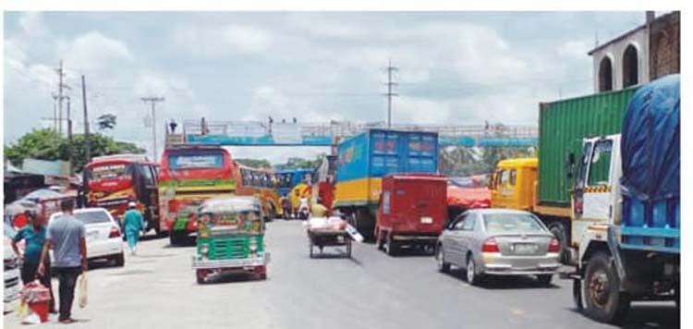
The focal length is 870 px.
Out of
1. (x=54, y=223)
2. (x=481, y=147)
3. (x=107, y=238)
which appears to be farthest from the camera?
(x=481, y=147)

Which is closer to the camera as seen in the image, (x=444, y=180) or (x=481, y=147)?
(x=444, y=180)

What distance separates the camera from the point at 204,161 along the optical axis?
2925 cm

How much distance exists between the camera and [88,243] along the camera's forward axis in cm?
2148

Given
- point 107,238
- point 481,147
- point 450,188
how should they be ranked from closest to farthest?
point 107,238, point 450,188, point 481,147

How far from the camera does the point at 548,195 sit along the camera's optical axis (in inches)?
797

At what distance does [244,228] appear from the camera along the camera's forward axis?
1766cm

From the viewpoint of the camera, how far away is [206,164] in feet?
95.8

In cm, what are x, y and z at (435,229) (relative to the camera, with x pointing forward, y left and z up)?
(2291, -235, -172)

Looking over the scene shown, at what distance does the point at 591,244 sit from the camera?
11.7 m

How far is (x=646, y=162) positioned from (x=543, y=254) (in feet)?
18.7

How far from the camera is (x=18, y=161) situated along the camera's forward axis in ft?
194

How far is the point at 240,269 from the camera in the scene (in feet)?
57.4

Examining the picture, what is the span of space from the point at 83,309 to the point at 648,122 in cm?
905

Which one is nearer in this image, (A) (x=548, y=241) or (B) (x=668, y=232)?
(B) (x=668, y=232)

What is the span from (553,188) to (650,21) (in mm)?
10305

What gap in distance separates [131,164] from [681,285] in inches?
1099

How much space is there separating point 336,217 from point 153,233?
18.5 meters

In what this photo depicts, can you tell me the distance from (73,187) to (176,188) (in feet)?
52.5

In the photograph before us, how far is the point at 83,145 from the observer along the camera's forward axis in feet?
210

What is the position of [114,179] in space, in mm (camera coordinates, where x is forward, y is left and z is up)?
(34062, 9114, -598)

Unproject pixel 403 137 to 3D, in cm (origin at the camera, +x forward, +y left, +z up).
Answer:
(2719, -178, 85)
